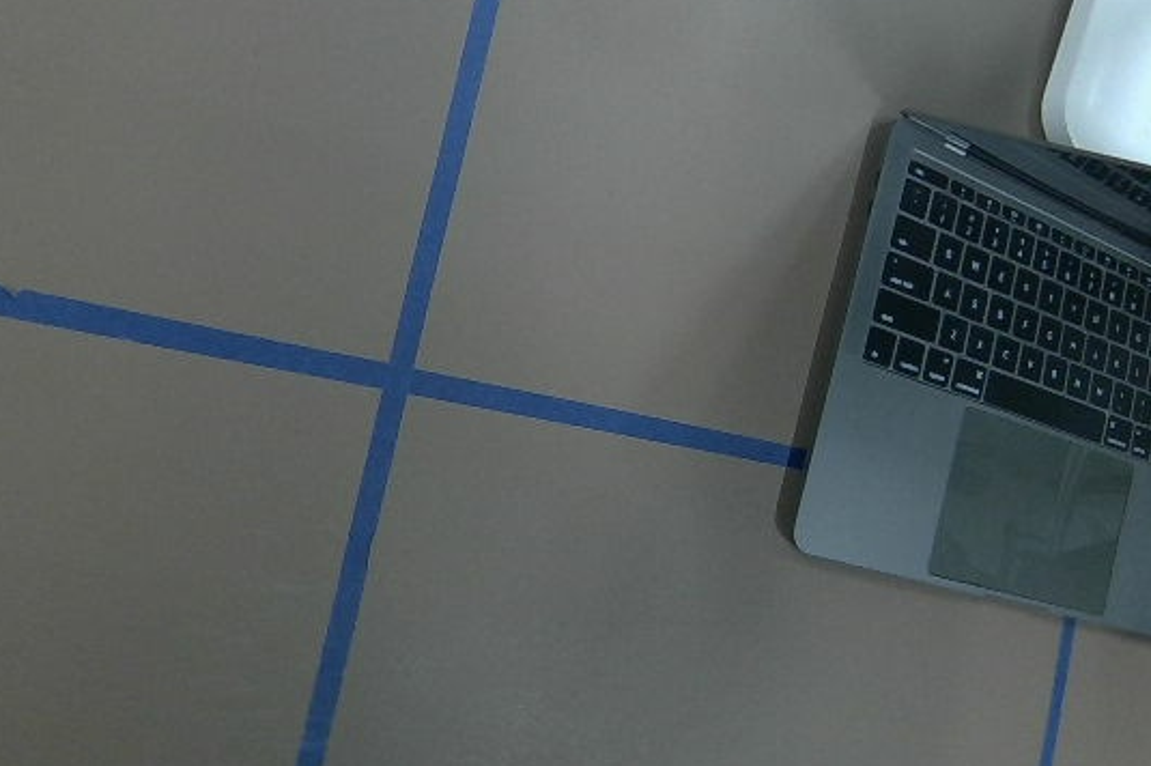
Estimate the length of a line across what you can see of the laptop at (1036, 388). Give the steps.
Actual span ≈ 22.6 cm
Edges: (988, 594), (1091, 154)
Span in pixels = √((1091 - 988)² + (594 - 154)²) = 452 px
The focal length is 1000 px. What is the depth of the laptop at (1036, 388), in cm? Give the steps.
Depth = focal length × actual span / span in pixels = 1000 × 22.6 / 452 = 50.0 cm
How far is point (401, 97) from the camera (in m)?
0.38
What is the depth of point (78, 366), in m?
0.33
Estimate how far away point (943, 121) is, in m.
0.47
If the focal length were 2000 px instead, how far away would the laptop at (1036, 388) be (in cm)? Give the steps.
Depth = focal length × actual span / span in pixels = 2000 × 22.6 / 452 = 100.0 cm
